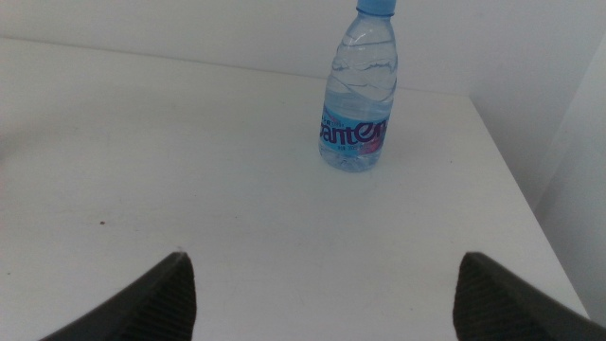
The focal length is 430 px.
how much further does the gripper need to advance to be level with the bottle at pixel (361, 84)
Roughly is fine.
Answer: About 29 centimetres
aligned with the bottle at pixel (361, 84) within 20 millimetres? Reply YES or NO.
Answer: NO
